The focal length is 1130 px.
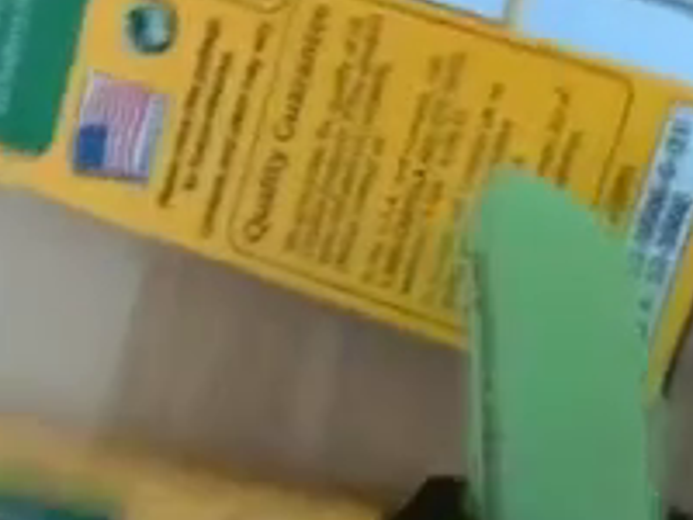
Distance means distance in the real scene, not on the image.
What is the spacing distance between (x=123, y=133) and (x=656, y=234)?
5.1 cm

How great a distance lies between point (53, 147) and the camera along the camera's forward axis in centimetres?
11.2

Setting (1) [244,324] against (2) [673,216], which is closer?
(2) [673,216]

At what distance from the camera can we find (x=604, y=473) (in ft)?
0.268

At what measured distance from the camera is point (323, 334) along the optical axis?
0.115 m

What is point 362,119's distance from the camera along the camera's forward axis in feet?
0.338

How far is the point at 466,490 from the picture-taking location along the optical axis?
10.1 cm

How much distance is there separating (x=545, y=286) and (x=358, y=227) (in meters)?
0.024

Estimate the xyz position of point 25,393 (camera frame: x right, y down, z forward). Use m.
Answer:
(-0.035, 0.015, 0.126)

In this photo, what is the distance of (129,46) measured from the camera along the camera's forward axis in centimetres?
10.9

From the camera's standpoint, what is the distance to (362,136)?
0.339 ft

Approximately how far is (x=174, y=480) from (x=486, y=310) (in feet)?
0.157

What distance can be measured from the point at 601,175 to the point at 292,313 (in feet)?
0.118

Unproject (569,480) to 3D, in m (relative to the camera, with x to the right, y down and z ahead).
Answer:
(0.017, 0.016, 0.082)

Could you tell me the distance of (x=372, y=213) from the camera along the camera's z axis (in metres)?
0.104

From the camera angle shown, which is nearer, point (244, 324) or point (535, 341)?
point (535, 341)

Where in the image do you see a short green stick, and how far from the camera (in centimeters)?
[556, 487], 8.2 centimeters
